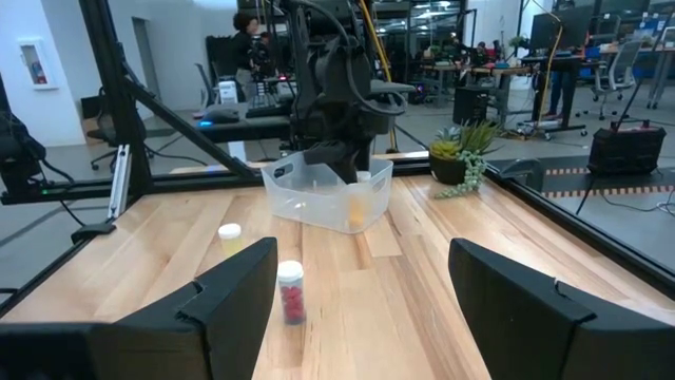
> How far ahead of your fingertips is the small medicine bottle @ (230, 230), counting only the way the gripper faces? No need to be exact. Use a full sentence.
To be level with the small medicine bottle @ (230, 230), the gripper must still advance 0.28 metres.
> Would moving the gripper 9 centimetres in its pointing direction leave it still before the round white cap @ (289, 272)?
Yes.
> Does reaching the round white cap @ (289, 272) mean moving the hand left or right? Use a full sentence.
The round white cap @ (289, 272) lies to the gripper's left.
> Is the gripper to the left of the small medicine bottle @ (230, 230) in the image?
No.
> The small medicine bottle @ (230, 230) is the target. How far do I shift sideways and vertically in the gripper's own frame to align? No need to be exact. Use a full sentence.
To line the gripper up with the small medicine bottle @ (230, 230) in its own frame, it should move 0.14 metres left and 0.14 metres down.
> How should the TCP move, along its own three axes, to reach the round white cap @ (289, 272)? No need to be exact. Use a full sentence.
Measured from the fingertips in the gripper's frame, the round white cap @ (289, 272) lies 0.06 metres left, 0.14 metres down and 0.19 metres forward.
